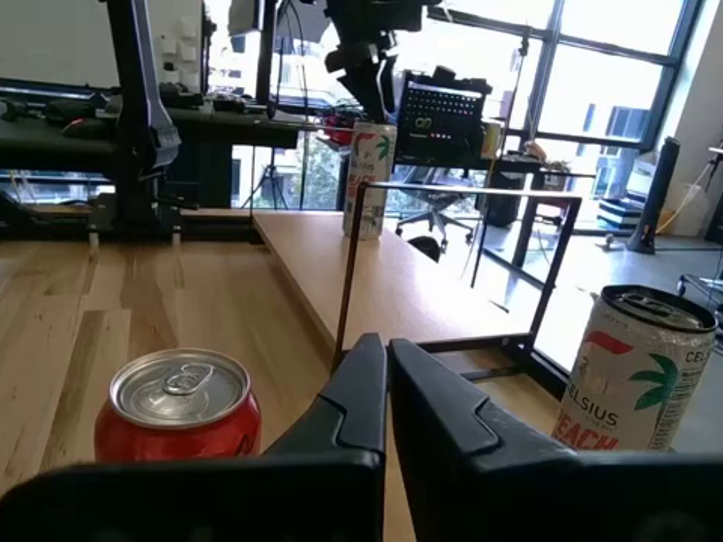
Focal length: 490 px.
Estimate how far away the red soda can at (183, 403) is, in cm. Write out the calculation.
Physical size ≈ 5.7 cm
Edges: (102, 407), (256, 400)
Size in pixels = sqrt((256 - 102)^2 + (407 - 400)^2) = 154 px
Distance from the camera = focal length * physical size / size in pixels = 490 * 5.7 / 154 = 18.1 cm
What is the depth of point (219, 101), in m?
1.13
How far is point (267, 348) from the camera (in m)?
0.47
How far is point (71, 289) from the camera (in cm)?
53.1
